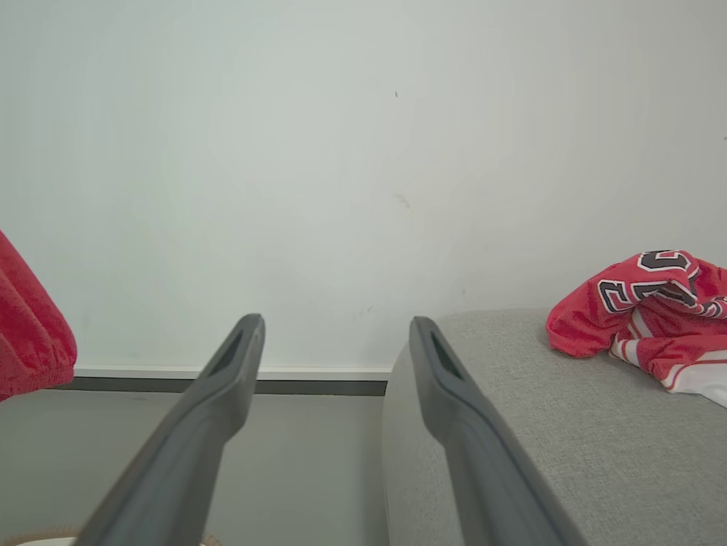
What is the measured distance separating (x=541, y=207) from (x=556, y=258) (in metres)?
0.10

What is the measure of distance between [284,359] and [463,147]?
1.739ft

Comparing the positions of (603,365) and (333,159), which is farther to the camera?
(333,159)

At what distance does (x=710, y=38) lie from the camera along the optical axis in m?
0.57

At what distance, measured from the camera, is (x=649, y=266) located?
31.8 centimetres

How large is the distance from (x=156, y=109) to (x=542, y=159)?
63.0cm

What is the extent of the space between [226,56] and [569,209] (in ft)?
2.01

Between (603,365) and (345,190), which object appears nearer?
(603,365)

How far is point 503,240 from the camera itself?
0.69 m

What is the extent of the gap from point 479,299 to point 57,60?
818mm

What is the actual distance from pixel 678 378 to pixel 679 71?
21.13 inches

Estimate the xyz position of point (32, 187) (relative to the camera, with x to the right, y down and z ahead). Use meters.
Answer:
(-0.584, -0.153, 0.618)

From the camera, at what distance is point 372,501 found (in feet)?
1.91

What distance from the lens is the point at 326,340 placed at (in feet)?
2.48

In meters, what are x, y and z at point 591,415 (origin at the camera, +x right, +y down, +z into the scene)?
(0.181, 0.114, 0.292)

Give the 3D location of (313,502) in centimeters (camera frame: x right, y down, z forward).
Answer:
(-8.3, 37.8, 57.7)

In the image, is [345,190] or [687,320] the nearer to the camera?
[687,320]

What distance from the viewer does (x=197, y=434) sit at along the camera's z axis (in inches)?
2.66

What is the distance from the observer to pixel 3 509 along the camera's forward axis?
0.52m

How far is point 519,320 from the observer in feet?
1.45

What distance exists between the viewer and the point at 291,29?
0.56 meters
